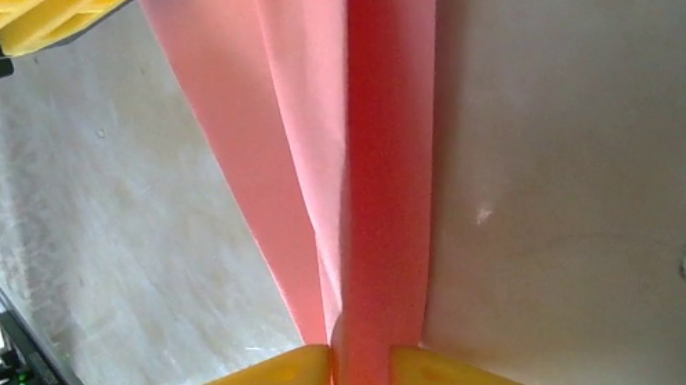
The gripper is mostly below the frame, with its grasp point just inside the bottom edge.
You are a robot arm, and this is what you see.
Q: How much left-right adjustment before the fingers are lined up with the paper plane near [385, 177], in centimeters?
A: Right 0.4 cm.
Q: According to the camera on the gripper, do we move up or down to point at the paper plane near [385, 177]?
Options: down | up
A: up
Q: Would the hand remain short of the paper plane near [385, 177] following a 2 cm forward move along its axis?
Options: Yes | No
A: No
